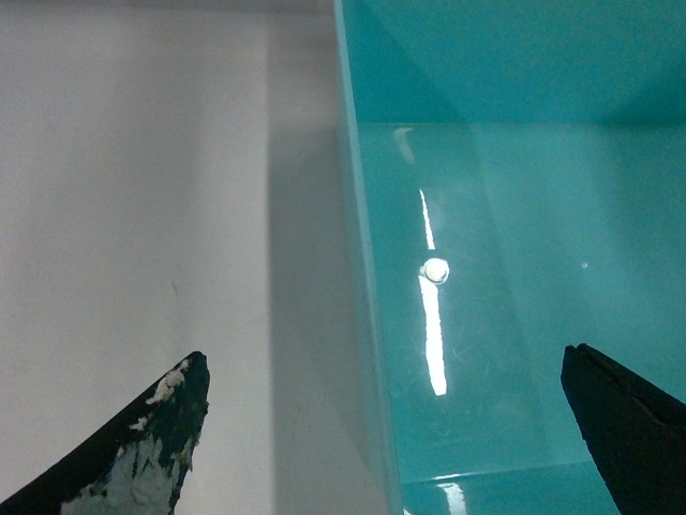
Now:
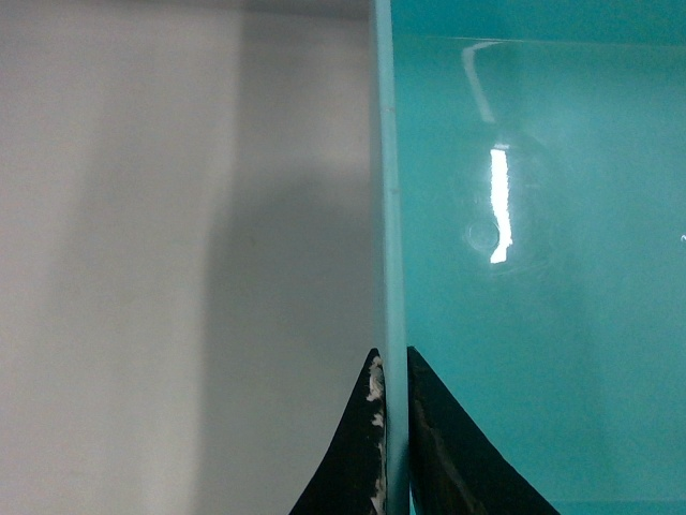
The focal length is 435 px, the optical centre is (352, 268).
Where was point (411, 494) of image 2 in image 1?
on the gripper
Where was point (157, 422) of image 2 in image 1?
hidden
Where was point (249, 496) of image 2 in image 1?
out of view
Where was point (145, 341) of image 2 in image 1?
[61, 390]
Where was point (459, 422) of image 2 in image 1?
on the gripper
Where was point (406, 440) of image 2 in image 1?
on the gripper
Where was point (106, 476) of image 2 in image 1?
out of view
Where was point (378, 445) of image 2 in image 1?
on the gripper
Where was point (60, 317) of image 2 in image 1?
out of view
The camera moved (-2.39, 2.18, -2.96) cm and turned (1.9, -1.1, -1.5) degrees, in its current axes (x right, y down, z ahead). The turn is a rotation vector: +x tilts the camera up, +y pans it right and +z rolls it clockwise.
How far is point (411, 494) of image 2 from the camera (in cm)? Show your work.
Match in image 1: it moves with the camera, so can't triangulate
Depth ≈ 8.2 cm
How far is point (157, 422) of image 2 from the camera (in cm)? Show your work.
Match in image 1: hidden, so can't triangulate
Depth ≈ 22.3 cm
